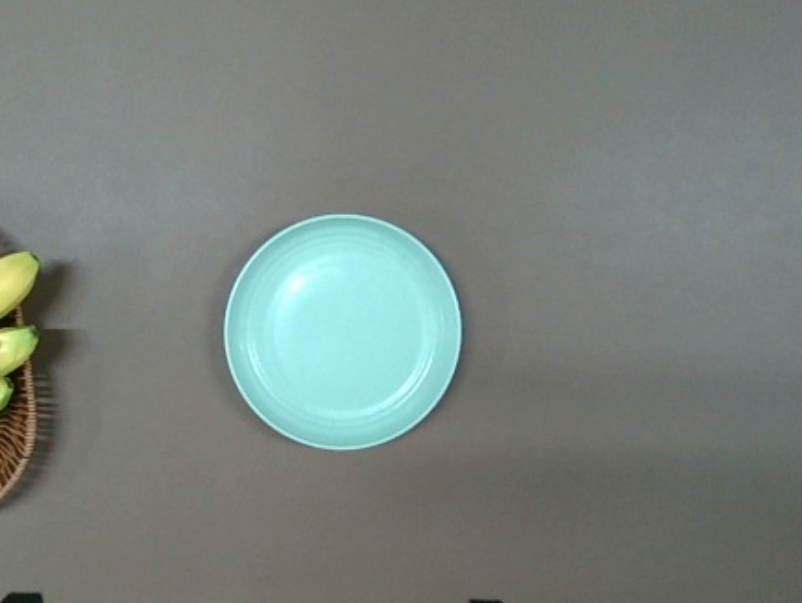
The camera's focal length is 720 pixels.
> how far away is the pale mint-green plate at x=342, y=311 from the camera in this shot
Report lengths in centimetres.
approximately 62.0 cm
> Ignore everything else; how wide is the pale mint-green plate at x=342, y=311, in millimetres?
approximately 199 mm
